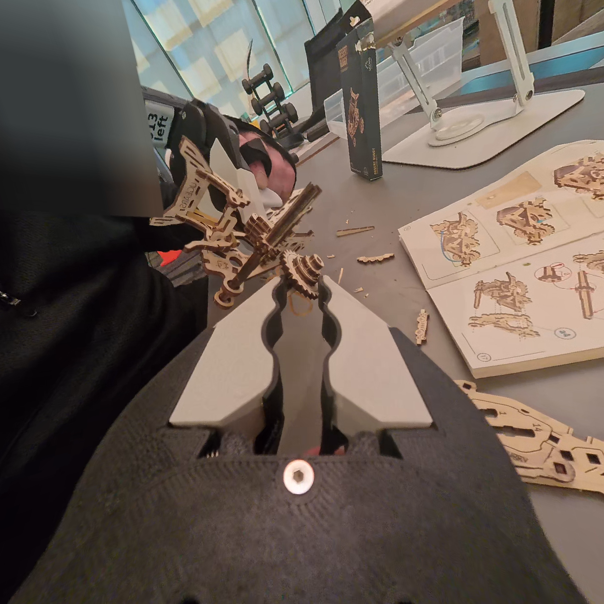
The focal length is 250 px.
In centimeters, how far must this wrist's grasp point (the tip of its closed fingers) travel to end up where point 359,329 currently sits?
6.7

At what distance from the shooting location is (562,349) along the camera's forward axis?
0.13 m

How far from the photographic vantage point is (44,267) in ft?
0.76

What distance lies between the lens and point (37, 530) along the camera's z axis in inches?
8.43

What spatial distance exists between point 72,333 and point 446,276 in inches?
13.30

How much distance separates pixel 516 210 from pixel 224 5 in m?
5.73

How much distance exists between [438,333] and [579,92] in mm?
375

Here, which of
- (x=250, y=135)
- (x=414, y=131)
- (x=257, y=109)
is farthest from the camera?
(x=257, y=109)

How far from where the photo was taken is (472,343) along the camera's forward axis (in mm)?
154

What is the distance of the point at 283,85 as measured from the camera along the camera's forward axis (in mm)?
4363

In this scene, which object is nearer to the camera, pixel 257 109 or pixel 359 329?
pixel 359 329

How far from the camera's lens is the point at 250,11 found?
3845mm

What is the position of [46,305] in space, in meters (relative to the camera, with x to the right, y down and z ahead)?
(-0.229, 0.003, 0.227)

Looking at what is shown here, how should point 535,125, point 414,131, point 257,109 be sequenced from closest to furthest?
1. point 535,125
2. point 414,131
3. point 257,109

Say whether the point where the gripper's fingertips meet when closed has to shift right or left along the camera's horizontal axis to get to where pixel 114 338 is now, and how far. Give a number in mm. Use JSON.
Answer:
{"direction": "left", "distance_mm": 201}

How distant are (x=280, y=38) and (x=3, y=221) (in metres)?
5.69

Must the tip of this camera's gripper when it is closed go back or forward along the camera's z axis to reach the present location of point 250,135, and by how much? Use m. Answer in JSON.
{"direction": "forward", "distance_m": 0.093}

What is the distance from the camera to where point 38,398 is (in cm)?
21.4

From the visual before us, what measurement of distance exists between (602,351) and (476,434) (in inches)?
4.92

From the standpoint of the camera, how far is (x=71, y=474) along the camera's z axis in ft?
0.76

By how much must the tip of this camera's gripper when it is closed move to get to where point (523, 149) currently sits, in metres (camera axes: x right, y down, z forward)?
(0.248, -0.157, 0.132)

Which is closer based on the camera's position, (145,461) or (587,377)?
(145,461)

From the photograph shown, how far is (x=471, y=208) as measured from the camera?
9.13 inches

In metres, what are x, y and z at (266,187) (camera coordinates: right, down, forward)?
(-0.034, -0.110, 0.244)

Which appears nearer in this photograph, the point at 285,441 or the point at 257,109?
the point at 285,441

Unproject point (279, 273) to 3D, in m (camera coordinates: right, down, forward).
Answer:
(-0.015, -0.020, 0.177)

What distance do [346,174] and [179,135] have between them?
1.158 feet
